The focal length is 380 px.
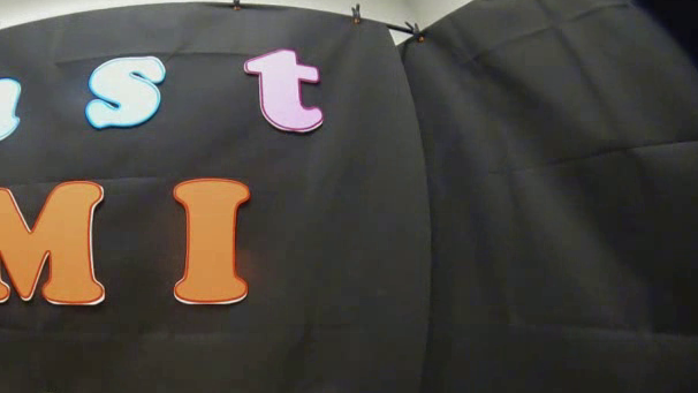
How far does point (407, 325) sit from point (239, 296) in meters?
0.44

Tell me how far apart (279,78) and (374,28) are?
44.2 cm

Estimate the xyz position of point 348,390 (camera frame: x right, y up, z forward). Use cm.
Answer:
(2.8, -52.6, 80.3)

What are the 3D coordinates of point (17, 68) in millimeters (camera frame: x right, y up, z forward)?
(-789, 476, 646)

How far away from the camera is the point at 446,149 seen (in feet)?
3.26

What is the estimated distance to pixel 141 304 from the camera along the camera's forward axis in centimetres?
65.8

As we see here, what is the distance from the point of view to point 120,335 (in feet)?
2.04

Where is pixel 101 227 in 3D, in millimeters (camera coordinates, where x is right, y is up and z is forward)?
(-515, -54, 655)

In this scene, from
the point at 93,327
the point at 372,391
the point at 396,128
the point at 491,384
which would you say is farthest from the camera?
the point at 396,128

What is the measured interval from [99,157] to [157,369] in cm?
56.7

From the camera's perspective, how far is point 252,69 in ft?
2.88

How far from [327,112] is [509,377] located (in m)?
0.81

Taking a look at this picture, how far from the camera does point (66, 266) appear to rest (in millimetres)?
603

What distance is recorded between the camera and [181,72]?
2.649 ft

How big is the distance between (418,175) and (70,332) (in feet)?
3.17

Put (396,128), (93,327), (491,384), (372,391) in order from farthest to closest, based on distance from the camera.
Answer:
(396,128) > (372,391) > (491,384) > (93,327)

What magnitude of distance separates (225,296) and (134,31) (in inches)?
32.38

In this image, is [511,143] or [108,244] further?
[511,143]

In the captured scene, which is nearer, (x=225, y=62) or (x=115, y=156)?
(x=115, y=156)

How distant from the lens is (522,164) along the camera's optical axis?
0.80 metres

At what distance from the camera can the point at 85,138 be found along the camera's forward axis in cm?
68.2

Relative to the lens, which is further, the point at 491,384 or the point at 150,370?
the point at 491,384

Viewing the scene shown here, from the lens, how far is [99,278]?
0.63 m
